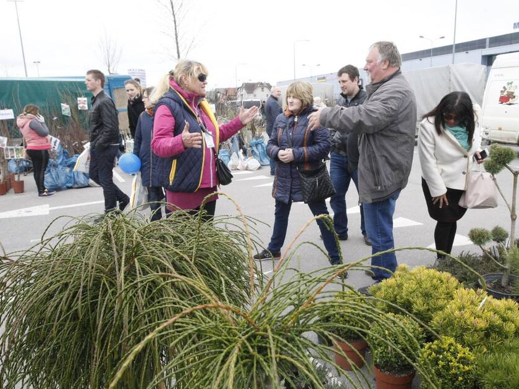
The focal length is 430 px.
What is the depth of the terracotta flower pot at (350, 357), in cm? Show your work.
Edges: (333, 347), (366, 347)
True size ≈ 20.2 cm
Apparent size = 366 − 333 = 33 px
Distance = focal length × true size ÷ apparent size = 430 × 20.2 ÷ 33 = 263.2 cm
